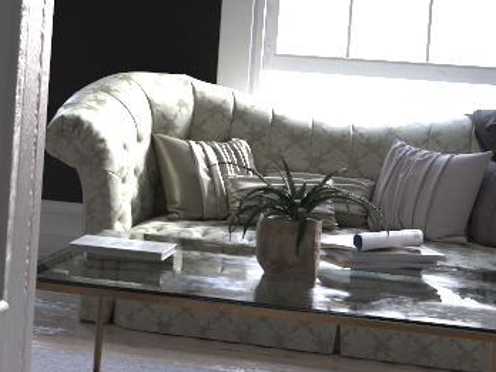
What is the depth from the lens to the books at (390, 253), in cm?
420.1
